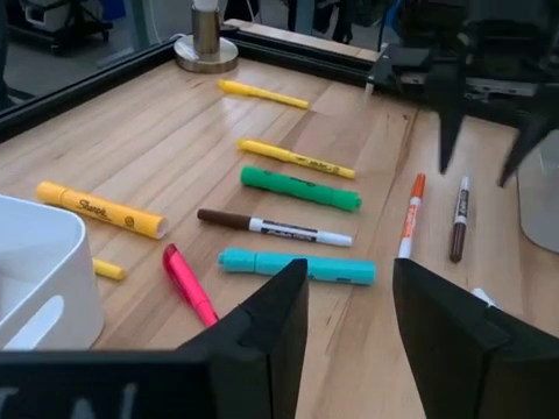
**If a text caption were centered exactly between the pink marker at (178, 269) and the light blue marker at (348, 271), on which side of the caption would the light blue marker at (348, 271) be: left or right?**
right

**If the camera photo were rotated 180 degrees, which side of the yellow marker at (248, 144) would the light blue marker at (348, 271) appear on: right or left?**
left

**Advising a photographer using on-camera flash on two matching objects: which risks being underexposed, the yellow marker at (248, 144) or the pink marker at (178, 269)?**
the yellow marker

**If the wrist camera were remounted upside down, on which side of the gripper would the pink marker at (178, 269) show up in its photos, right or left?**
right

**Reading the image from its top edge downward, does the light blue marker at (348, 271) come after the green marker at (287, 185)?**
yes

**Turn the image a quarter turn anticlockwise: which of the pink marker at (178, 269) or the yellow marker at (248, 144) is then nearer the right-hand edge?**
the pink marker

